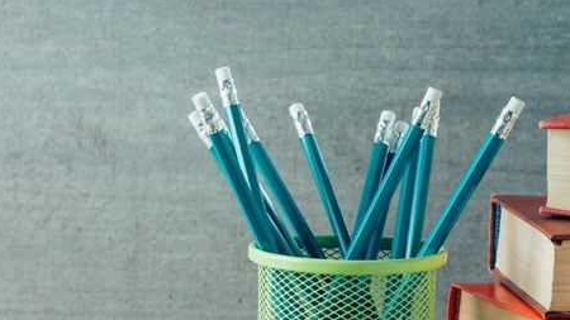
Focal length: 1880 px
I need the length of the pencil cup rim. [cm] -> 8.9
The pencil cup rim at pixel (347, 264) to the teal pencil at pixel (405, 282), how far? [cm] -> 3.2
